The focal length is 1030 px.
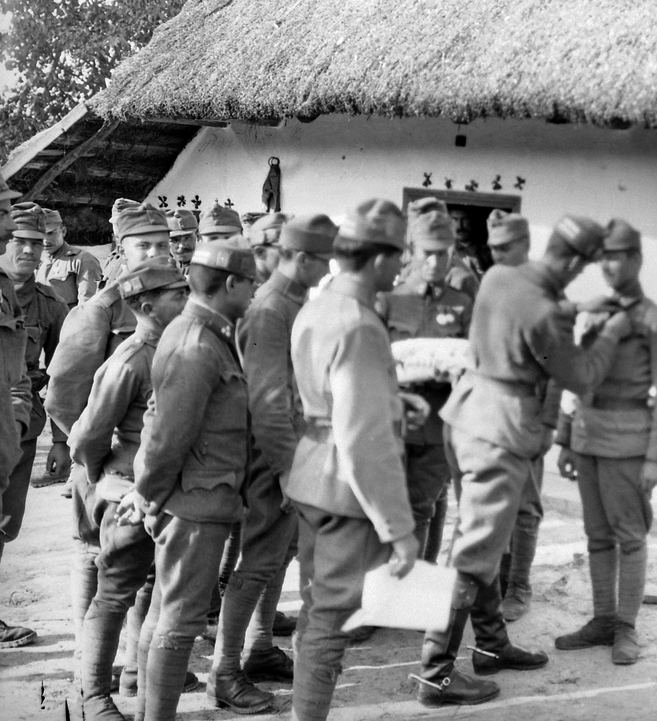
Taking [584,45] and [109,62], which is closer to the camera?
[584,45]

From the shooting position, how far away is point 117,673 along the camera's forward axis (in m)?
4.32

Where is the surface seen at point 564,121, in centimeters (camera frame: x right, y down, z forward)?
(97, -99, 424)

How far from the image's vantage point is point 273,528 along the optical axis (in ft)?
13.7

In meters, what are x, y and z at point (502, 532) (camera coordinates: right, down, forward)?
(0.60, 0.59, 3.51)

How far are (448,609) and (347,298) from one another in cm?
105

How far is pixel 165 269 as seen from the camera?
3842mm

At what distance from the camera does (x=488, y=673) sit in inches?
170

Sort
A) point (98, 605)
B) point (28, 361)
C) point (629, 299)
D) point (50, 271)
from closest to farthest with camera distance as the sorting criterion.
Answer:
point (629, 299)
point (98, 605)
point (28, 361)
point (50, 271)

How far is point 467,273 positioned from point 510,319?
0.54 metres

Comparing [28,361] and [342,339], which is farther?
[28,361]

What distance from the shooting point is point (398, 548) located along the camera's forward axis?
3204 millimetres

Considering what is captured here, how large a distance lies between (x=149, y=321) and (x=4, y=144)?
7710mm

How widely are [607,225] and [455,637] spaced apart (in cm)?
175

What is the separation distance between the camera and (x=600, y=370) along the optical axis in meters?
3.07

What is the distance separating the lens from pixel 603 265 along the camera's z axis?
10.1 feet

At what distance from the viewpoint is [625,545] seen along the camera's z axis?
395cm

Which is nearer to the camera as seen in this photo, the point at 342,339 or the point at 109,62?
the point at 342,339

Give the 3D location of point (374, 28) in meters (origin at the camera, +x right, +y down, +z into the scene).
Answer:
(0.31, -2.24, 6.91)

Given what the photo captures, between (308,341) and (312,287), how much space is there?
710mm

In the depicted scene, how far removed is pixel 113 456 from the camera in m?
4.02

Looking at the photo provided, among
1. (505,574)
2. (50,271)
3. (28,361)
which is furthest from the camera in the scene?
(50,271)

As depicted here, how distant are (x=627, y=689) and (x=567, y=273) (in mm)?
2036
